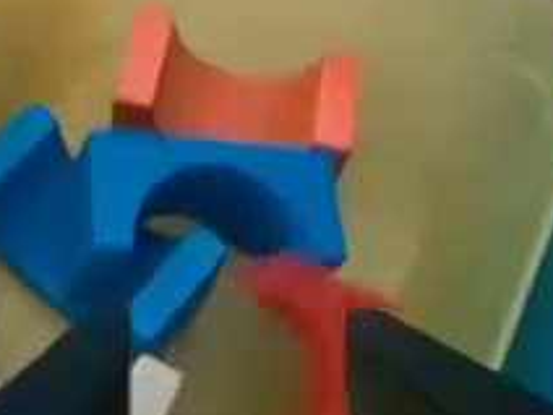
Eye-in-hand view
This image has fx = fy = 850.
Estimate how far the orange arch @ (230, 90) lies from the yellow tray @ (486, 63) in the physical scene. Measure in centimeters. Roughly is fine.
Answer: About 6 cm.
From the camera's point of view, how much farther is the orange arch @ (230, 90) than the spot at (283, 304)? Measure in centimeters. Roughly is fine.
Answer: About 4 cm.
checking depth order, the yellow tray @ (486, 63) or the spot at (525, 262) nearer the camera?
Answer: The spot at (525, 262).
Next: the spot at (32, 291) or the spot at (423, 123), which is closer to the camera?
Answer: The spot at (32, 291).
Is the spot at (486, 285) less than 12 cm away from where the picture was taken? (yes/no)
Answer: No.
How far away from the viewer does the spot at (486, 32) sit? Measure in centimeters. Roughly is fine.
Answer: About 21 cm.
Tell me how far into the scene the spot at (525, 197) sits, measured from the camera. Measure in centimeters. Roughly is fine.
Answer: About 19 cm.
